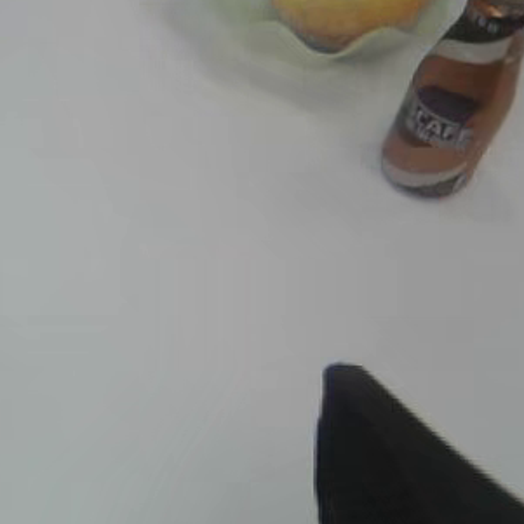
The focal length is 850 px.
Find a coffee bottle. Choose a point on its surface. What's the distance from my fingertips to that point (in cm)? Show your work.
Where the fingertips would meet: pixel (156, 428), depth ≈ 12.0 cm
Coffee bottle: pixel (458, 100), depth ≈ 47.9 cm
Ahead = object depth - fingertip depth = 47.9 - 12.0 = 35.9 cm
Right of the fingertips ≈ 17.5 cm
Down from the fingertips ≈ -8.9 cm
Total distance = √(ahead² + right² + down²) = √(35.9² + 17.5² + (-8.9)²) = 40.9 cm
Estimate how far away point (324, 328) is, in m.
0.480
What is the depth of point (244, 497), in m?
0.418
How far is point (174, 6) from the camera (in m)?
0.649
